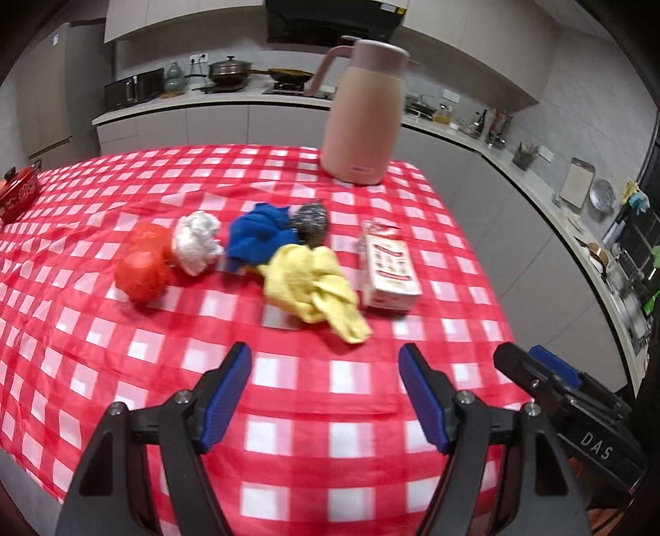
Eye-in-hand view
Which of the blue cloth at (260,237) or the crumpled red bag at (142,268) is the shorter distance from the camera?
the crumpled red bag
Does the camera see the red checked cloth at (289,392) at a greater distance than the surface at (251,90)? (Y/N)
N
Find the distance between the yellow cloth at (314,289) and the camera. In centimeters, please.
22.4 cm
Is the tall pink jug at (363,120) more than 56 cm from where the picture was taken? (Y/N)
N
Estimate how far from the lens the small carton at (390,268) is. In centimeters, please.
25.3 cm
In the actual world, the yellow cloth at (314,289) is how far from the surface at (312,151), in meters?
0.408 m
